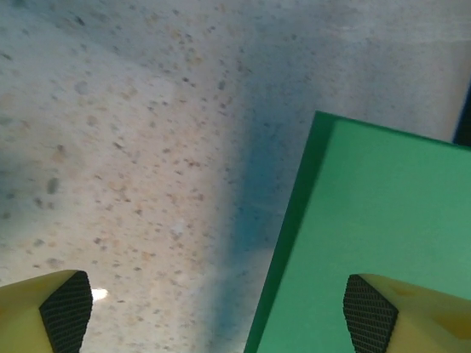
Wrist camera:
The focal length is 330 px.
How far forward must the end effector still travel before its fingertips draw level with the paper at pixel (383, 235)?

~41 millimetres

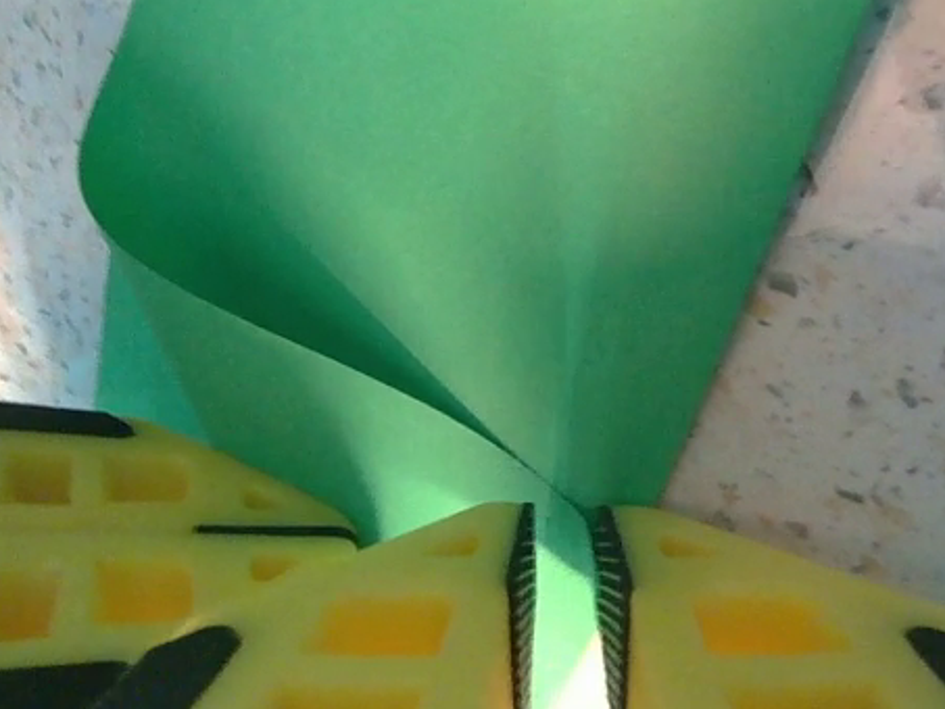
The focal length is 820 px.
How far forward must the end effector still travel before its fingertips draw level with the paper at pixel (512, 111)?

~15 millimetres

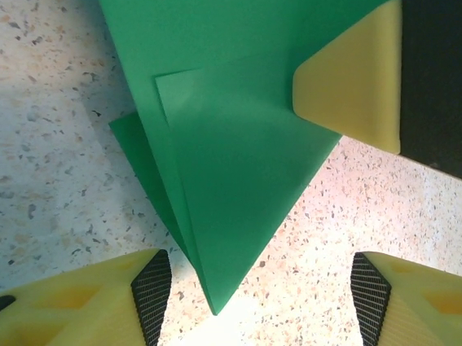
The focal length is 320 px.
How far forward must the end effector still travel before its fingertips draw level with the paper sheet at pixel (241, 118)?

~34 millimetres

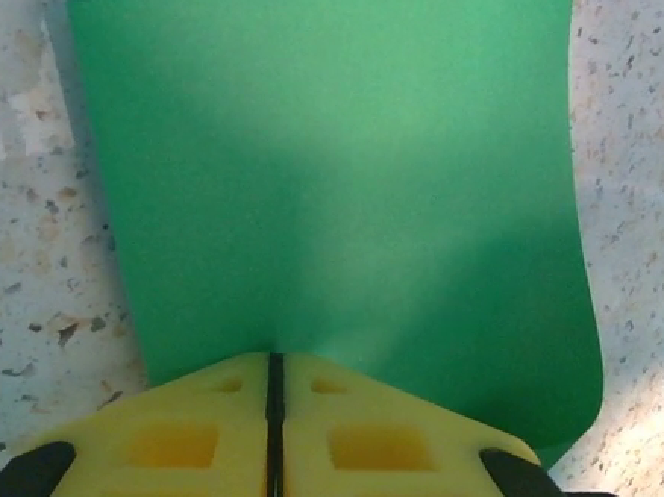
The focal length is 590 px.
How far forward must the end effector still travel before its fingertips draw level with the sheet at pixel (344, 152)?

~14 millimetres

